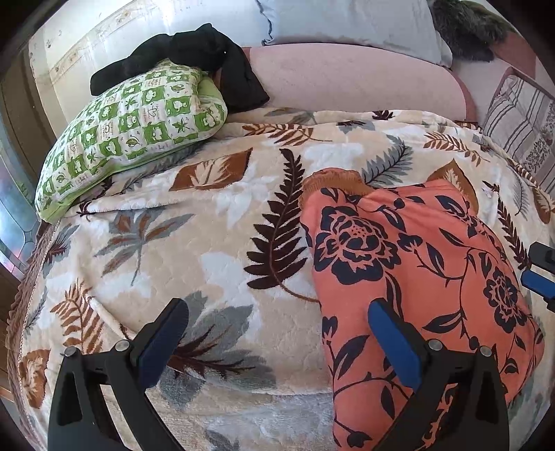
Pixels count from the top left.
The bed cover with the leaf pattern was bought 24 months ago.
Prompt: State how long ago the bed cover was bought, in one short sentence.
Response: The bed cover was bought 24 months ago.

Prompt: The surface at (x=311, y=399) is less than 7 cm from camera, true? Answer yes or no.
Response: No

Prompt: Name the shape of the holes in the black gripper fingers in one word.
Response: Oval

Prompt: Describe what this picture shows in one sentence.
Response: Black gripper fingers reach over a bed with a leaf-print cover, on which lie an orange cloth with dark flowers, several pillows and a dark piece of fabric.

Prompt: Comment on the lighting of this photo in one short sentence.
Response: The scene is brightly and fairly evenly lit.

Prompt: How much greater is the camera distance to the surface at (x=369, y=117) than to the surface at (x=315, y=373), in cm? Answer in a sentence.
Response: The range offset of the surface at (x=369, y=117) beyond the surface at (x=315, y=373) is 25.9 cm.

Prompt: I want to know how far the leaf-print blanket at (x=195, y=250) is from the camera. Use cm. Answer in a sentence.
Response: The distance between the lens and the leaf-print blanket at (x=195, y=250) is 22.6 cm.

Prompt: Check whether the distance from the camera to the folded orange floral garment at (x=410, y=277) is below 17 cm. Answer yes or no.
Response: Yes

